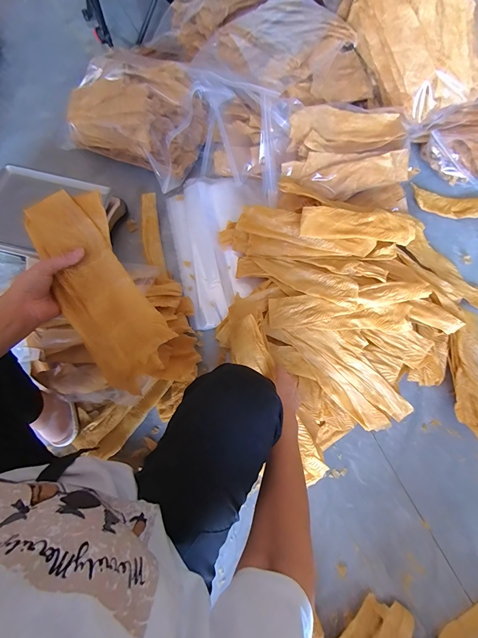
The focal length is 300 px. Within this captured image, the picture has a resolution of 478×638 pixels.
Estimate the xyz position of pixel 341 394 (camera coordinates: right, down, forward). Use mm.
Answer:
(238, 175, 688)

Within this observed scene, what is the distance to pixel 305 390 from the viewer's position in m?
0.705

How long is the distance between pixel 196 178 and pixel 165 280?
354 mm

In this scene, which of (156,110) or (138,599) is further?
(156,110)

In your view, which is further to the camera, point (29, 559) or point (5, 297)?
point (5, 297)

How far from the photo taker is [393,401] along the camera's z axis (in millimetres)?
662

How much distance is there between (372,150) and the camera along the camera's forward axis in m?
0.792

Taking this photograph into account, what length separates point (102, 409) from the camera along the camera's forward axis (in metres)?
0.725

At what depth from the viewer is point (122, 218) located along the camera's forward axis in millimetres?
877

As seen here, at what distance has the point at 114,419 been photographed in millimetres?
715

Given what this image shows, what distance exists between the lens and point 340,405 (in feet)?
2.296

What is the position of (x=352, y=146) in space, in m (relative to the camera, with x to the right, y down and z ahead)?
(0.302, -0.459, 0.788)

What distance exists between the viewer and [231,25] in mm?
783

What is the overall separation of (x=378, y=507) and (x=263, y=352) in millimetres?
438

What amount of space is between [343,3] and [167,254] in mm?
870

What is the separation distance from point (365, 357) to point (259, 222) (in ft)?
1.406

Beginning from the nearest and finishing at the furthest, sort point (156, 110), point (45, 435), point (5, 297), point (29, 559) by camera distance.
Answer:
point (29, 559), point (5, 297), point (45, 435), point (156, 110)

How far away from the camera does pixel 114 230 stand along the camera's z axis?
867mm

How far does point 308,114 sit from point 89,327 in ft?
2.382

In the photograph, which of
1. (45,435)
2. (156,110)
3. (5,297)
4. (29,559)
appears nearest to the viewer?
(29,559)

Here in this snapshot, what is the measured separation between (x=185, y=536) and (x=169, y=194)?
33.39 inches

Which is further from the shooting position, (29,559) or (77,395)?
(77,395)

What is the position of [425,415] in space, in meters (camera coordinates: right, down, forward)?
(0.454, 0.235, 0.718)
